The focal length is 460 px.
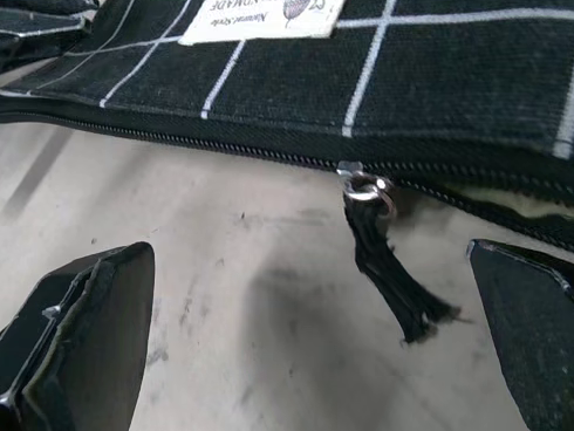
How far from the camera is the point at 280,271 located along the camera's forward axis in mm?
120

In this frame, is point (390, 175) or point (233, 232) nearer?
point (390, 175)

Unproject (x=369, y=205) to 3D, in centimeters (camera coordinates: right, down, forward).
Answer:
(1.8, -0.2, 10.3)

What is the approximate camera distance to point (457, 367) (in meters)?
0.094

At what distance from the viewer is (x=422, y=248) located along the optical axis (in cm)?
10.6

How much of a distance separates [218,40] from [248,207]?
0.160 feet

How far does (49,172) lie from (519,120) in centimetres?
17.0

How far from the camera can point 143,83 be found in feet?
0.450

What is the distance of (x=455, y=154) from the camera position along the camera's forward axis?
0.280 ft

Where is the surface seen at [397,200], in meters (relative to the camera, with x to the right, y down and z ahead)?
(0.027, -0.004, 0.114)

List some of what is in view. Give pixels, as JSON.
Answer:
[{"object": "zipper pull cord", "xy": [395, 279]}]

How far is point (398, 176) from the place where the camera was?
9.7cm

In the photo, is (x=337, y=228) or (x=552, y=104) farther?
(x=337, y=228)

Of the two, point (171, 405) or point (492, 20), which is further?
point (171, 405)

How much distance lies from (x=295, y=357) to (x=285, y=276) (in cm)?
2.0

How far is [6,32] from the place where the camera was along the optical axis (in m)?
0.142

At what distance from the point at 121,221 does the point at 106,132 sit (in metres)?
0.030

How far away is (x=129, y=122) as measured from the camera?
0.451 feet
